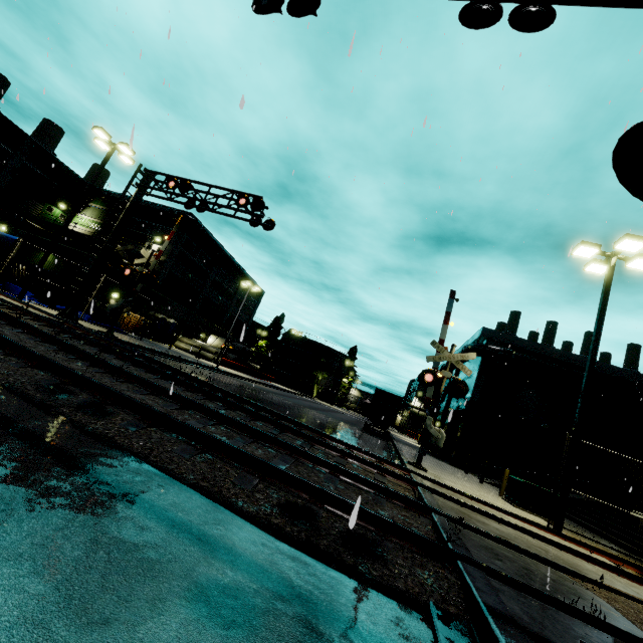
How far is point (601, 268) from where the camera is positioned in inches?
495

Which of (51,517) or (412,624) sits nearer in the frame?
(51,517)

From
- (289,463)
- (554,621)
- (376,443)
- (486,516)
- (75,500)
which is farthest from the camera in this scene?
(376,443)

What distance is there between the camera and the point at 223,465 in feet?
14.5

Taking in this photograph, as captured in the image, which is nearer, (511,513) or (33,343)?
(33,343)

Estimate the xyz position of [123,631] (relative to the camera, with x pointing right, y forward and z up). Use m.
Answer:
(-1.04, 1.68, -1.62)

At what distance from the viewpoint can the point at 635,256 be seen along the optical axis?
37.7 feet

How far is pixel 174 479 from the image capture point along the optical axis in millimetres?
3691

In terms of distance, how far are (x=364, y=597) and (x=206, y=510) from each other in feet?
5.55

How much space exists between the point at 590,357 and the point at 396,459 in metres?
8.41

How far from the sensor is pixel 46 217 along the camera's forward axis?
38125mm

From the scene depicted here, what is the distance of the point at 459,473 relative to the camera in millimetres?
18375

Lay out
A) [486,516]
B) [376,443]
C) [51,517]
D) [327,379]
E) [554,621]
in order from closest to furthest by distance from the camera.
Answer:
[51,517], [554,621], [486,516], [376,443], [327,379]

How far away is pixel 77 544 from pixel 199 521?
3.50ft

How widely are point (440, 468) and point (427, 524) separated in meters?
12.7

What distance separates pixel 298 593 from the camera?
2.56 m

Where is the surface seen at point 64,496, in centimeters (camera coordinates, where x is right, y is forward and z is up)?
(-207, 259, -141)

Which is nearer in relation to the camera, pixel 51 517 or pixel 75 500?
pixel 51 517

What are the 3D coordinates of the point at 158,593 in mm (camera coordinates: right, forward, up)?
(-1023, 2014, -1702)

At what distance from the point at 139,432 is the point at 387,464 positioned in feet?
26.0

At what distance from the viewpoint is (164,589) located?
2064 millimetres

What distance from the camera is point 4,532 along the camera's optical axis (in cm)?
200

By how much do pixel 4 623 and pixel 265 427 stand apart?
24.7 ft
